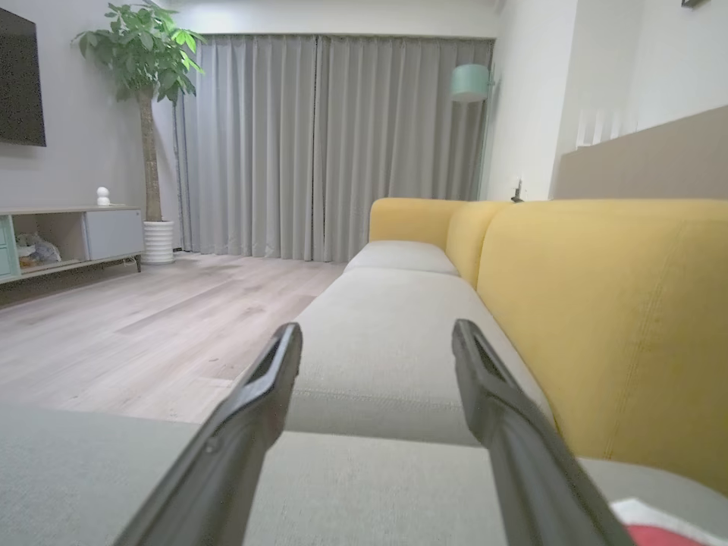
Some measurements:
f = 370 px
[request] Estimate depth: the spot at [374, 186].
Options: 1.69 m | 8.01 m | 0.78 m | 3.68 m
[reply] 3.68 m
[request] Please tell me the depth of the spot at [349, 414] as seen from the camera.
Options: 0.59 m | 0.29 m
[reply] 0.59 m
[request] So how far away from us is the spot at [440, 168] in this picture?
Options: 1.21 m | 2.09 m | 3.59 m
[reply] 3.59 m
[request] Please report the distance between the lens and the spot at [287, 196].
Options: 1.86 m | 3.78 m
[reply] 3.78 m
[request] Kindly provide the distance between the spot at [349, 414] and the spot at [359, 502].
Options: 0.09 m | 0.28 m | 0.49 m | 0.16 m
[reply] 0.28 m
[request] Measure the spot at [440, 168] to the spot at [374, 186], straight line.
Options: 0.94 m | 1.38 m | 0.64 m | 0.44 m
[reply] 0.64 m
[request] Along the optical axis, what's the offset from the spot at [503, 283] to the spot at [91, 67]?
Options: 1.00 m | 1.63 m
[reply] 1.63 m
